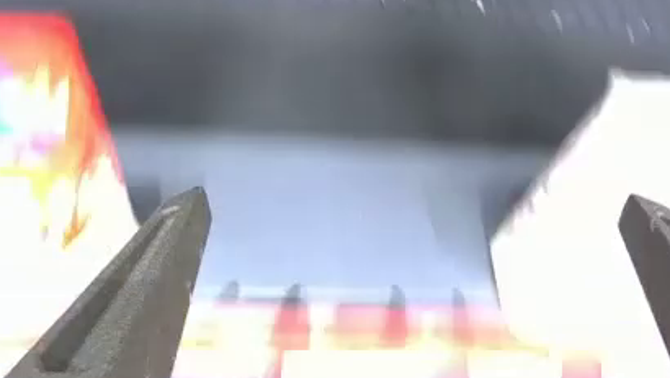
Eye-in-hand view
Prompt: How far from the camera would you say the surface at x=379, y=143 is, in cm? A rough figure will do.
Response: 42 centimetres.

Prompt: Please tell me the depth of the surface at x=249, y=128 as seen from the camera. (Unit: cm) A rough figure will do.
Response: 41 centimetres.

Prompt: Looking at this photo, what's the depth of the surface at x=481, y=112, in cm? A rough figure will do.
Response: 45 centimetres.

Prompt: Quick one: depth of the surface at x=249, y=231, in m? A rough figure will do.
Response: 0.36 metres.

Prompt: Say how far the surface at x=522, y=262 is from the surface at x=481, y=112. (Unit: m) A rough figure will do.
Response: 0.17 metres.

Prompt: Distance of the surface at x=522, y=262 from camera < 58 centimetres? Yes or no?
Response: Yes.

